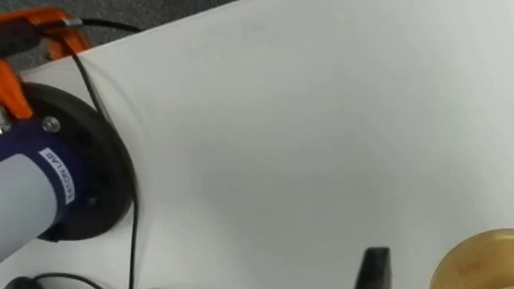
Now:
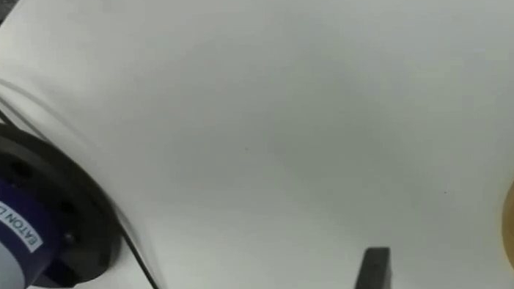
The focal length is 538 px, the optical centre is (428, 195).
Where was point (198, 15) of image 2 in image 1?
[287, 83]
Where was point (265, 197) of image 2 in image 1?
[270, 214]
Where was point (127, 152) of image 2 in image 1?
[175, 151]
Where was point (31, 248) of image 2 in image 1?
[67, 201]
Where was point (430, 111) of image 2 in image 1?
[415, 189]
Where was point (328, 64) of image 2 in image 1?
[362, 141]
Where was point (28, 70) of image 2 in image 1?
[130, 72]
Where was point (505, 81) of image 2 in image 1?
[468, 186]
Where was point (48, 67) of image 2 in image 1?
[148, 75]
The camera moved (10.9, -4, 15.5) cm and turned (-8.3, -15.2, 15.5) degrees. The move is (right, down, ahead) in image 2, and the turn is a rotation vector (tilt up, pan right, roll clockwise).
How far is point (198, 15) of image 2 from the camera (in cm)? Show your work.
In image 1: (287, 83)
Lens distortion: small
Without the rotation = (287, 83) rotated by (8.3, 15.2, -15.5) degrees = (394, 29)
Parallax in x = 394 − 198 = 196 px
Pixels from centre = 394 − 428 = -34 px
Depth = (focal length × move right − pixels from centre × move ahead) / parallax = (538 × 10.9 − (-34) × 15.5) / 196 = (5864.2 − (-527)) / 196 = 6391.2 / 196 = 32.6 cm
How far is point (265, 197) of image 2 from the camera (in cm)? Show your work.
In image 1: (270, 214)
Lens distortion: small
Without the rotation = (270, 214) rotated by (8.3, 15.2, -15.5) degrees = (415, 158)
Parallax in x = 415 − 265 = 150 px
Pixels from centre = 415 − 428 = -13 px
Depth = (focal length × move right − pixels from centre × move ahead) / parallax = (538 × 10.9 − (-13) × 15.5) / 150 = (5864.2 − (-201.5)) / 150 = 6065.7 / 150 = 40.4 cm
